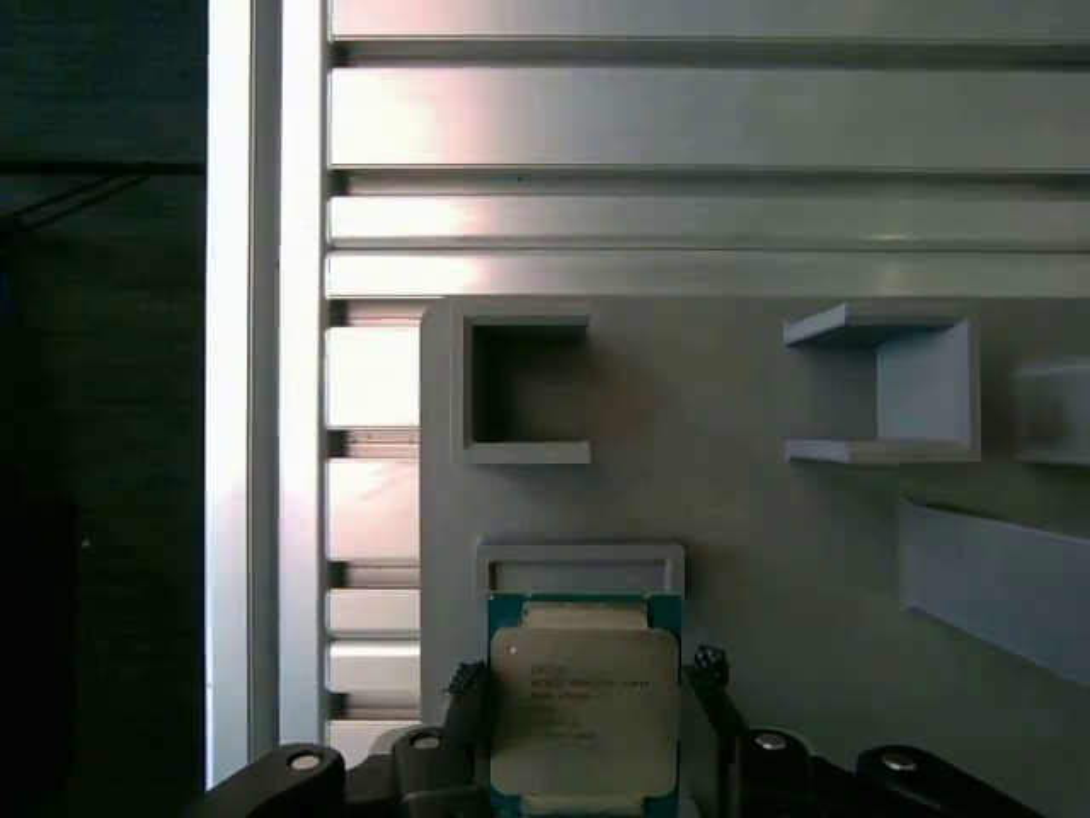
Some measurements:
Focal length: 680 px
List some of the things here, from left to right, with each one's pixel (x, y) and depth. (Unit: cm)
gray plastic bracket: [499, 416]; 19.9 cm
gray plastic bracket: [900, 382]; 18.6 cm
gray plastic bracket: [1021, 590]; 15.1 cm

